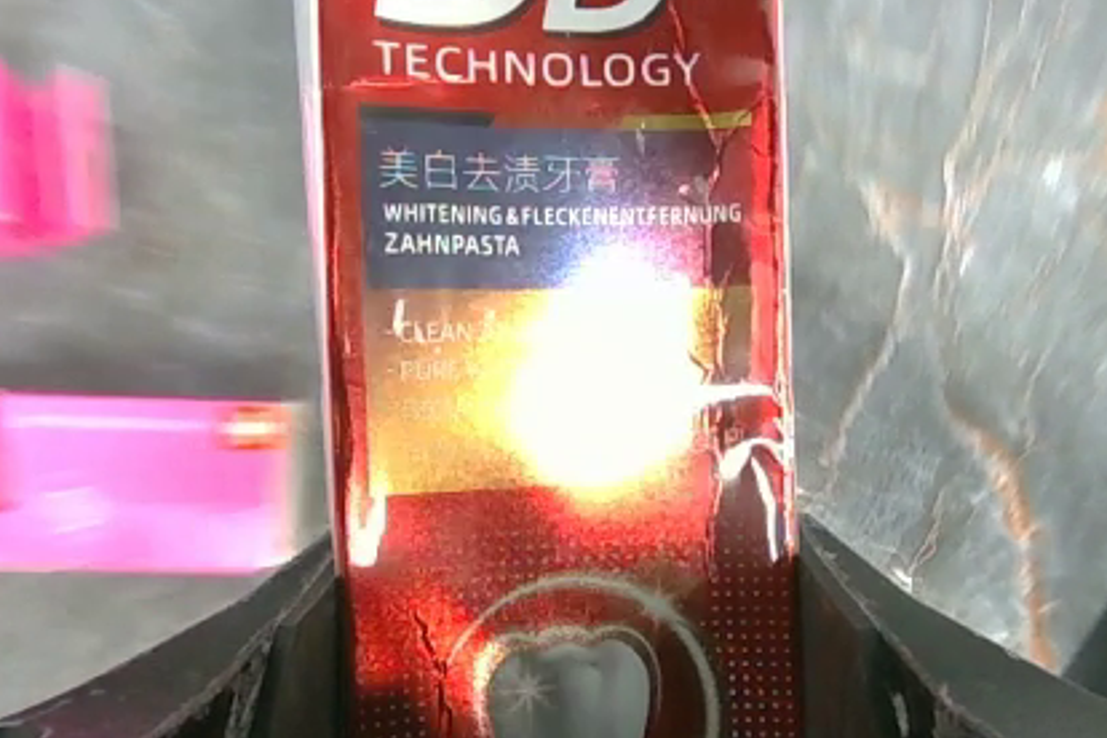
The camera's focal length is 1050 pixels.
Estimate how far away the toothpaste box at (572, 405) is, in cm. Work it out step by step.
Real size: about 5.1 cm
Edges: (332, 413), (786, 398)
Size in pixels = sqrt((786 - 332)^2 + (413 - 398)^2) = 454 px
Distance from the camera = focal length * real size / size in pixels = 1050 * 5.1 / 454 = 11.8 cm
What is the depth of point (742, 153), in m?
0.120
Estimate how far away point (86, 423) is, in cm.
22.1
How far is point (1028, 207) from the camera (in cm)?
28.0
